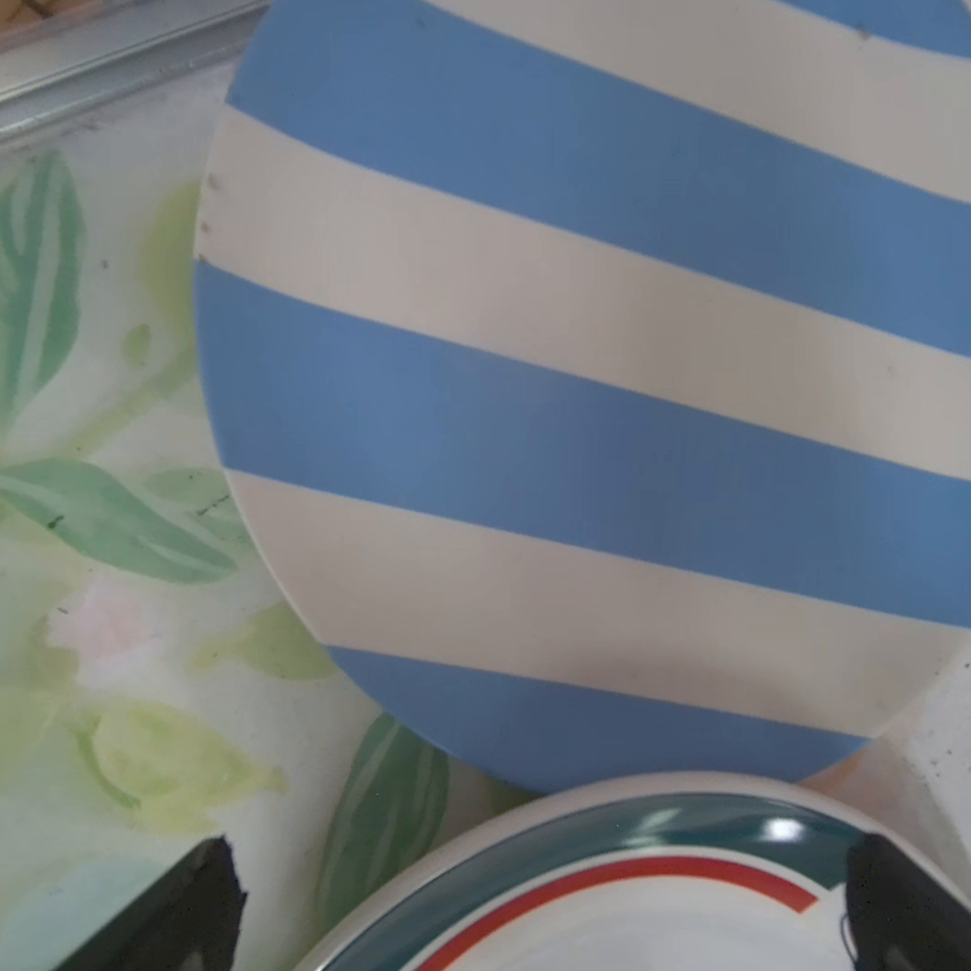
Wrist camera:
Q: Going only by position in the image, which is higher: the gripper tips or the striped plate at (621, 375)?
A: the striped plate at (621, 375)
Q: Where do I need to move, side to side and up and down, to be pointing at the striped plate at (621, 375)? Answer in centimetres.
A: right: 1.9cm and up: 5.2cm
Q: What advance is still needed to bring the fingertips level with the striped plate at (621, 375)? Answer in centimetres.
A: 8.0cm
